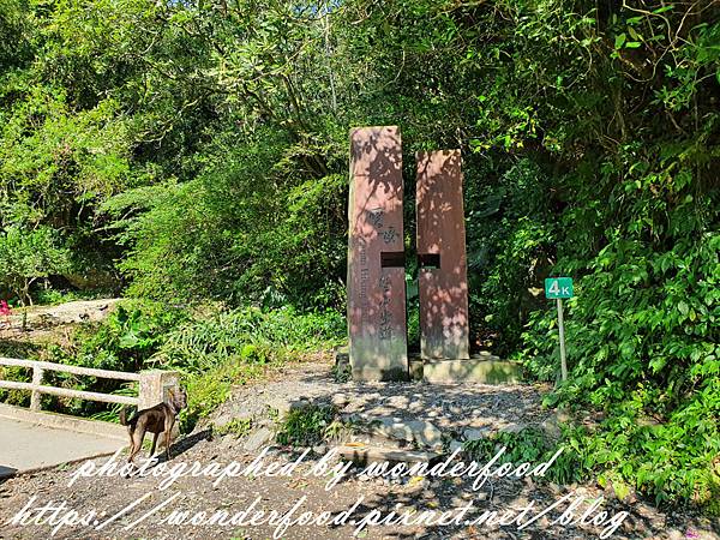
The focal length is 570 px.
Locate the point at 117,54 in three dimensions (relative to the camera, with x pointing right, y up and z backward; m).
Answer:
(-4.15, 3.67, -9.73)

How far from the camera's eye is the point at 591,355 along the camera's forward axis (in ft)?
16.0

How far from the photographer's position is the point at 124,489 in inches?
177

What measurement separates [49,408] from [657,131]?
25.4 ft

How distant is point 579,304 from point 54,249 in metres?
13.0

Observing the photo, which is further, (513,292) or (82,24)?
(82,24)

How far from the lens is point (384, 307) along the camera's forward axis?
6.34 metres

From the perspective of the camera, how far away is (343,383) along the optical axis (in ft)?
20.2

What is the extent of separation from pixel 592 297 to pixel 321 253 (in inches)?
203

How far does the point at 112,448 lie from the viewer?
5.45 m

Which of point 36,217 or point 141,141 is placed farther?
point 36,217

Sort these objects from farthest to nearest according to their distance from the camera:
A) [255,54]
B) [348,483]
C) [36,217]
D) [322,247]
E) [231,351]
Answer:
[36,217] → [322,247] → [231,351] → [255,54] → [348,483]

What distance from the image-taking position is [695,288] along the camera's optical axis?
4.17 metres

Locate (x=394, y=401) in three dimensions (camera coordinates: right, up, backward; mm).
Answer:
(317, -1219, -5289)

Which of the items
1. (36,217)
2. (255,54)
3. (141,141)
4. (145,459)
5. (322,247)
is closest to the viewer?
(145,459)

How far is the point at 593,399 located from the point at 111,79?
1546cm

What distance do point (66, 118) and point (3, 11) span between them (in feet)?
14.6

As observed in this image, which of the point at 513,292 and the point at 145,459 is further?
the point at 513,292

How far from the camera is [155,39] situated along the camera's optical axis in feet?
28.8

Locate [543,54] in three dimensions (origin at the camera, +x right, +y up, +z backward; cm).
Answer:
(173, 203, -538)

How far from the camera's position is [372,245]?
253 inches

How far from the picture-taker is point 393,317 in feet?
20.7

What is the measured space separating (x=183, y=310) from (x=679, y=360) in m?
7.21
